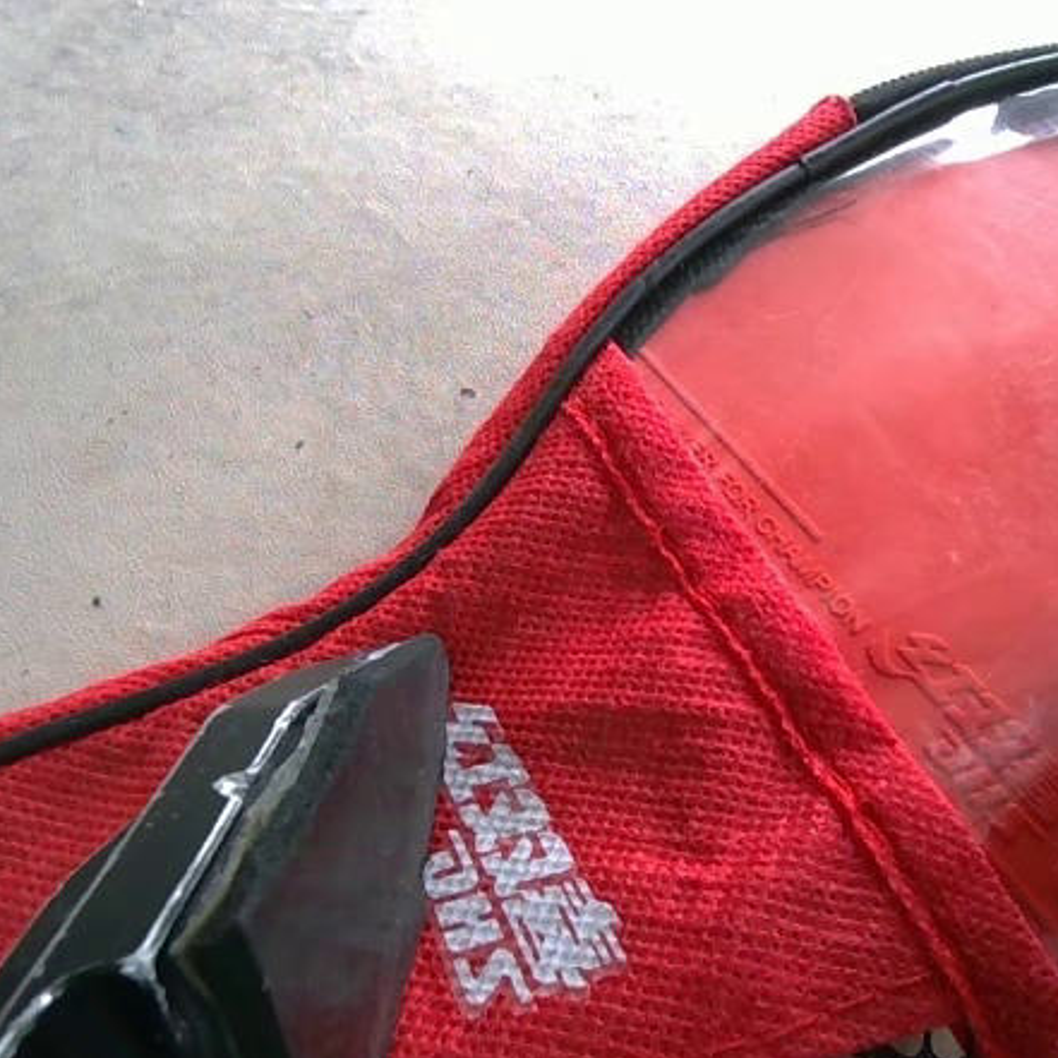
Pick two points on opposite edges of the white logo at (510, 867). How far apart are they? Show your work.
Physical size ≈ 2.9 cm
Edge pixels: (464, 706), (547, 992)
Size in the image = √((547 − 464)² + (992 − 706)²) = 298 px
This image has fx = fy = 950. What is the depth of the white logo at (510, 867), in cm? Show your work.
Distance from the camera = focal length × physical size / size in the image = 950 × 2.9 / 298 = 9.2 cm
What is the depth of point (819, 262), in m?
0.119
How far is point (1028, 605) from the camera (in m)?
0.104
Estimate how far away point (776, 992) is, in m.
0.085
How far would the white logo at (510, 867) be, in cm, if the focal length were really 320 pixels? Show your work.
Distance from the camera = focal length × physical size / size in the image = 320 × 2.9 / 298 = 3.1 cm
